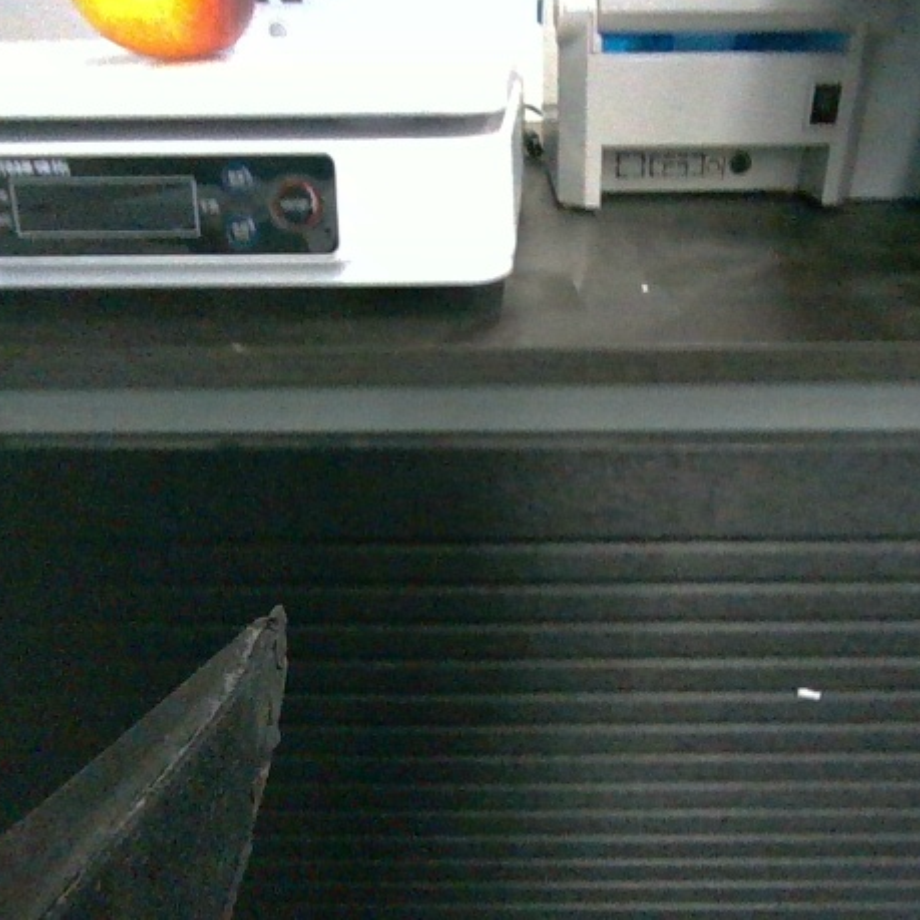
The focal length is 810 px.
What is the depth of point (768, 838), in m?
0.426
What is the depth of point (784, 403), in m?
0.315
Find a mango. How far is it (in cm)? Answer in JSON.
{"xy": [163, 5], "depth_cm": 34.8}
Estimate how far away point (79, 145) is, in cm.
28.6
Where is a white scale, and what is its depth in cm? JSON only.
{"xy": [195, 179], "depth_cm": 28.8}
